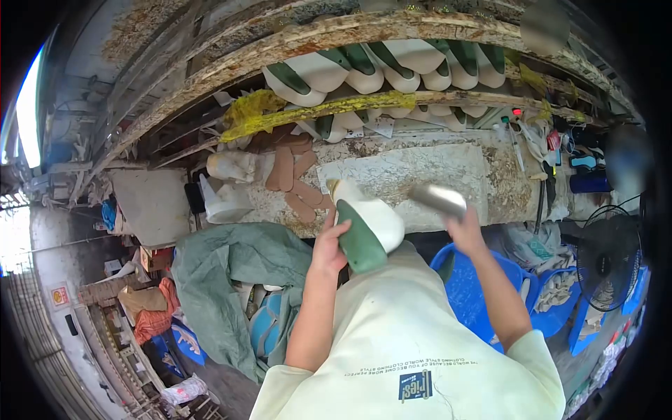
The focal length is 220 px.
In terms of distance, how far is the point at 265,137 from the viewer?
0.774m

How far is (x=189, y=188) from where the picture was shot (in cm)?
87.6

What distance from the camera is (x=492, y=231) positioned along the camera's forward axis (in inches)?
37.88

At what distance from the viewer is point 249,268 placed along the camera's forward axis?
650 millimetres

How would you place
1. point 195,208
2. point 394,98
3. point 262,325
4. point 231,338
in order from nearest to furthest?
point 394,98 → point 231,338 → point 262,325 → point 195,208

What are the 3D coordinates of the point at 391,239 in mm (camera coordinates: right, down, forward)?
(128, 49, 417)

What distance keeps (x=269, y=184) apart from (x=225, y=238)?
26.2 centimetres

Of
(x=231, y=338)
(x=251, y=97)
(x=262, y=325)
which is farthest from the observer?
(x=262, y=325)

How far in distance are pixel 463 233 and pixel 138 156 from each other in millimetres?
1150

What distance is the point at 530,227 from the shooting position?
691mm

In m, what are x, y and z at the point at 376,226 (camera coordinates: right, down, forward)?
(0.098, 0.022, 0.424)

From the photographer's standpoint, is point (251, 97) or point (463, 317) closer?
point (251, 97)

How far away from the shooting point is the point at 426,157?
0.637m

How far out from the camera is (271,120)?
1.520ft

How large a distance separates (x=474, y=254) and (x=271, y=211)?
26.93 inches

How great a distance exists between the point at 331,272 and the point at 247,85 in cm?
74.9

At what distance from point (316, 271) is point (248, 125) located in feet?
1.270

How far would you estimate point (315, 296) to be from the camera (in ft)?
1.333

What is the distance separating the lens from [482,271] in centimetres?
33.9

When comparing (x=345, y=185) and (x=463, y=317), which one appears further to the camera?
(x=463, y=317)

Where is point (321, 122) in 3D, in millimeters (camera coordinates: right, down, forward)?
(-20, -291, 633)

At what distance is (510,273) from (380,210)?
819 mm

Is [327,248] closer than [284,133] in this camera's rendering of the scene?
Yes
